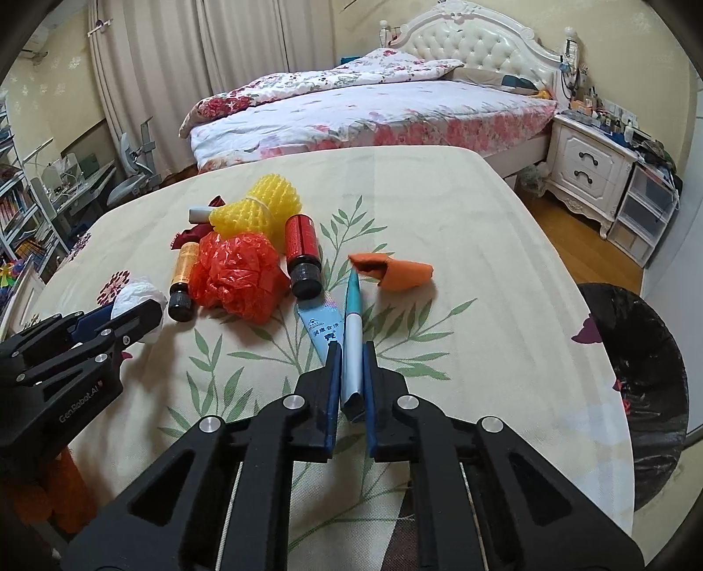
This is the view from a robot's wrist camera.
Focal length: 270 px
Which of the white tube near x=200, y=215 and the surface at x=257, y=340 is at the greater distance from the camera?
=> The white tube near x=200, y=215
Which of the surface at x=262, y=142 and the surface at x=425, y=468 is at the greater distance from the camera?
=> The surface at x=262, y=142
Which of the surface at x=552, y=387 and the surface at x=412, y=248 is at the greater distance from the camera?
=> The surface at x=412, y=248
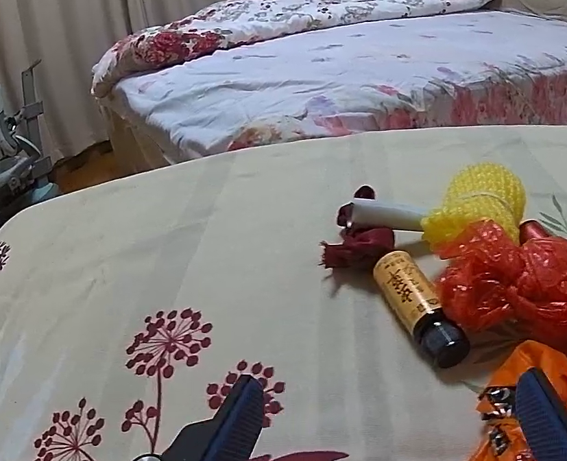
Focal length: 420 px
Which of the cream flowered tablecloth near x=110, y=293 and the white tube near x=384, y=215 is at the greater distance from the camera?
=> The cream flowered tablecloth
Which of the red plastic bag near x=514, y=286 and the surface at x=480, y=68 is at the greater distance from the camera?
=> The surface at x=480, y=68
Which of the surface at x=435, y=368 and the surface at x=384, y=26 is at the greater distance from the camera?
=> The surface at x=384, y=26
